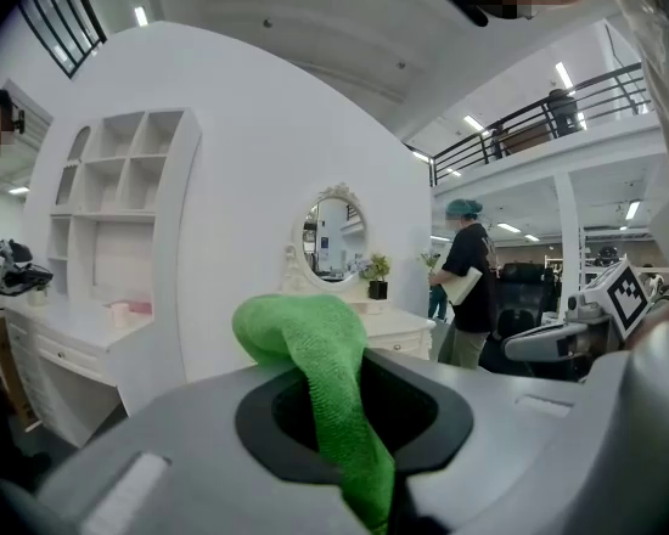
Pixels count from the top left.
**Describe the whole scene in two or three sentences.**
A wrist or gripper camera looks out over a grey and black gripper with a bright green cloth in it. Behind it are a white desk with shelves and a white dressing table with a mirror and a potted plant, set against a white wall. To the right, a person in a dark top stands near some equipment, below an upper level with black railings.

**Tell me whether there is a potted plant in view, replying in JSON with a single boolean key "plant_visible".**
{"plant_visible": true}

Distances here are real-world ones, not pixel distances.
**Based on this photo, what's the distance between point x=417, y=191 and point x=271, y=223? No need to be exact.**
about 130 cm

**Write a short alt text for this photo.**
A gripper holds a green cloth in front of white furniture in a large indoor space.

**how much deeper in the frame is point x=429, y=120 than point x=262, y=157
No need to be exact.**
about 221 cm

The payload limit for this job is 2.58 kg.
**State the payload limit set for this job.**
2.58 kg

**Distance, point x=395, y=100 to point x=445, y=133? No need to be exact.**
about 161 cm

**How long would a straight line from the cloth at x=324, y=366 to point x=429, y=120 be? No need to be exact.**
about 530 cm

